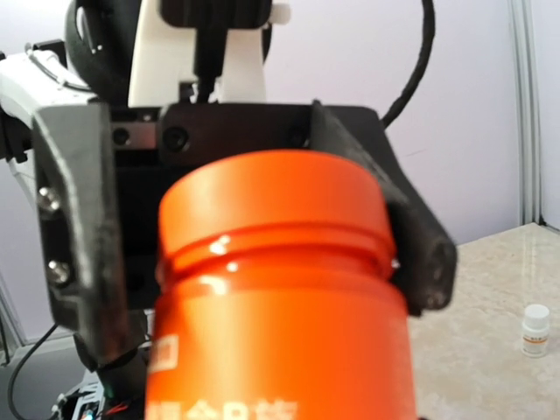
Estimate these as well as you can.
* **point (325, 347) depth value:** 2.5 inches
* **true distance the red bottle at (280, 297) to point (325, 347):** 0.4 inches
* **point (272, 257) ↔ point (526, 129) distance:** 34.6 inches
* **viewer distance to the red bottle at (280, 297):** 2.6 inches
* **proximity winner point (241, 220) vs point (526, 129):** Point (241, 220)
